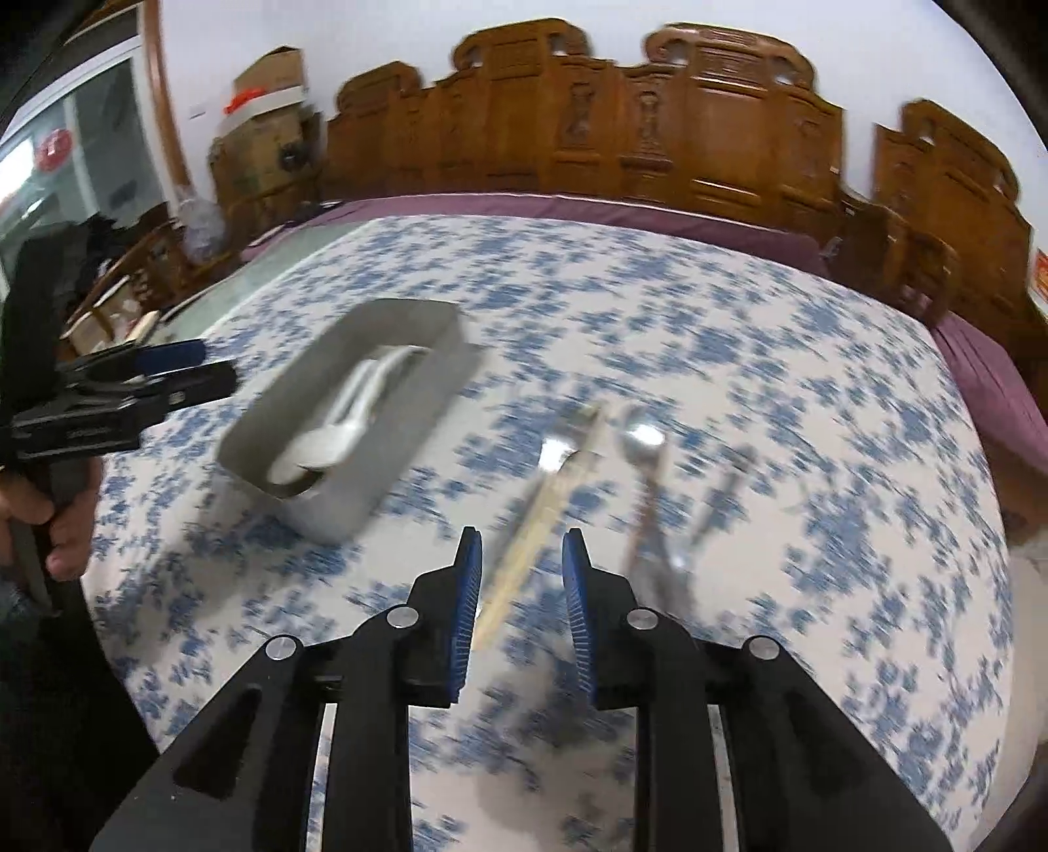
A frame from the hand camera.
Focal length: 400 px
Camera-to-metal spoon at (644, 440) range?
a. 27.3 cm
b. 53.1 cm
a. 27.3 cm
